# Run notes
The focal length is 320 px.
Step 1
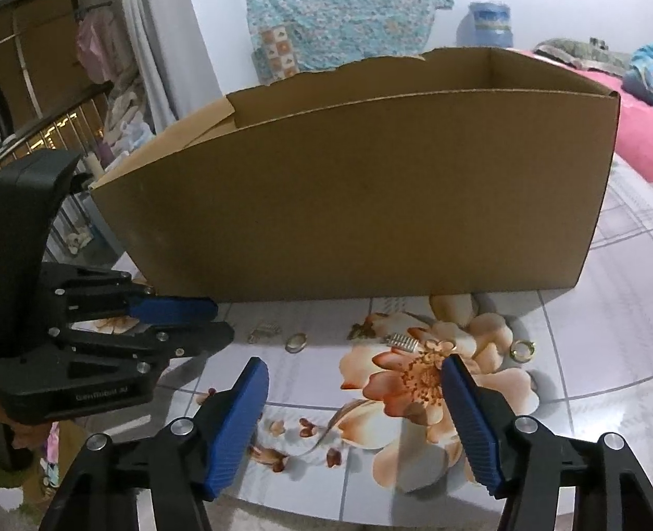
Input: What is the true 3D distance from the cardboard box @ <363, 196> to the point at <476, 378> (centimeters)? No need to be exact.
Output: 10
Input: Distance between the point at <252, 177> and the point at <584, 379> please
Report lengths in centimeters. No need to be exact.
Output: 18
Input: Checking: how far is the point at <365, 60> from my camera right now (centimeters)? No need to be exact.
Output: 27
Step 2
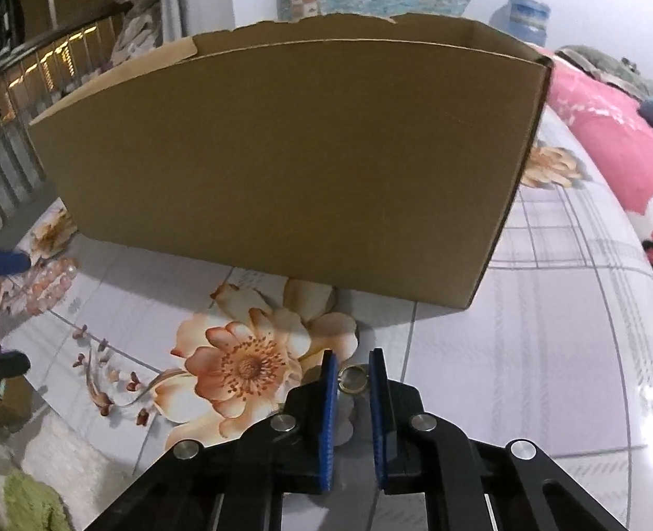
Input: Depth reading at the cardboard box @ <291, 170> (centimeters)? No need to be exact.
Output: 11
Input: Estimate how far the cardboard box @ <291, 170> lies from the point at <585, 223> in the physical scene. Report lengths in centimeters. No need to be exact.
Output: 18
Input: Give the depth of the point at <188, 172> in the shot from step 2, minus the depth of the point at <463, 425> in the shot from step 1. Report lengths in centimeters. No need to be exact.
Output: 4
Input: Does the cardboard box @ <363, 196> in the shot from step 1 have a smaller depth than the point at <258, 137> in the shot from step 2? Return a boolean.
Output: false
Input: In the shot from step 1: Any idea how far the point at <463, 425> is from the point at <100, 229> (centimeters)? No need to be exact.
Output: 168
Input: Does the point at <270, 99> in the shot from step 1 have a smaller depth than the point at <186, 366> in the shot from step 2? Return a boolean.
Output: false
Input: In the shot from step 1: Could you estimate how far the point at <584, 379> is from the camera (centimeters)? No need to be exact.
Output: 11
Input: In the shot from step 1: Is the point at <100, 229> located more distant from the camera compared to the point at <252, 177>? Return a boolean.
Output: true
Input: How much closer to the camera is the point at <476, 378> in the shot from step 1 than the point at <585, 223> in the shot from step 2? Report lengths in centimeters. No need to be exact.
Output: 2
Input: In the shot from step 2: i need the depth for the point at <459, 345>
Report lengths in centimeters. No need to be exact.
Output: 13
